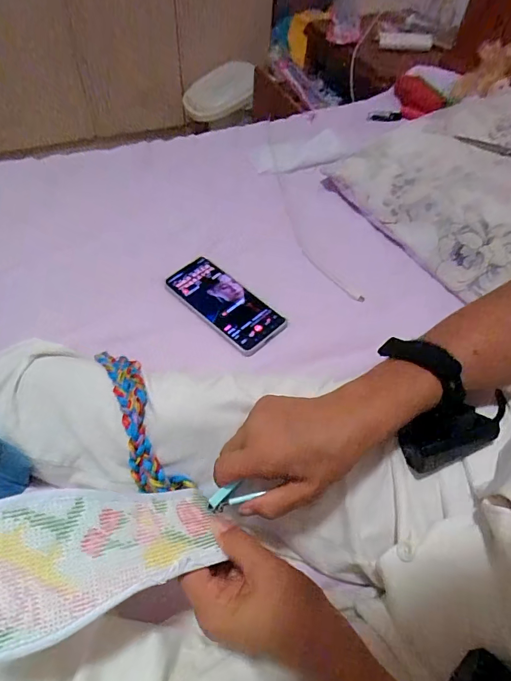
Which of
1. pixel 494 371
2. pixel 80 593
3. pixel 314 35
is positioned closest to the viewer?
pixel 80 593

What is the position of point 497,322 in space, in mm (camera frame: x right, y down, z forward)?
(194, -11, 339)

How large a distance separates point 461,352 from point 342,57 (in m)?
1.37

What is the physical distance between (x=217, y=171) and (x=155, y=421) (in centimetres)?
54.2

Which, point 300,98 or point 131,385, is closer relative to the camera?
point 131,385

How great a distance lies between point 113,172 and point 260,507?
0.65 meters

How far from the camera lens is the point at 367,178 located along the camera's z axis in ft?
2.20

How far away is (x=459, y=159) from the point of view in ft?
2.12

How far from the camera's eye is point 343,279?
1.894 ft

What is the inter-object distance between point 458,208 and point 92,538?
0.62 meters

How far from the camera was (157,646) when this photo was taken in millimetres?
261

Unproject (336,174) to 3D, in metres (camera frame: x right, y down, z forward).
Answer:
(0.126, -0.258, 0.686)

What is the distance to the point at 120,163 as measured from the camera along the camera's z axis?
737 mm

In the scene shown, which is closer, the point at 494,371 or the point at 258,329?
the point at 494,371

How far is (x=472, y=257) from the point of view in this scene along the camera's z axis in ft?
1.92

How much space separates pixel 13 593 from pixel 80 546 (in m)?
0.04

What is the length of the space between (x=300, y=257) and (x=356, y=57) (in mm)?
1087

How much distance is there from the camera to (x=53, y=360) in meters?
0.39

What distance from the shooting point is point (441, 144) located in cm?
66.1

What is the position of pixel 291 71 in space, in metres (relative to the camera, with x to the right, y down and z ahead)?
(0.095, -0.765, 1.275)

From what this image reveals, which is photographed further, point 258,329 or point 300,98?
point 300,98

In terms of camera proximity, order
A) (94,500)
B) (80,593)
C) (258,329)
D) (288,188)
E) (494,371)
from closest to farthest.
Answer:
(80,593) < (94,500) < (494,371) < (258,329) < (288,188)

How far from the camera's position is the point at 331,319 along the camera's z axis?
1.765 feet
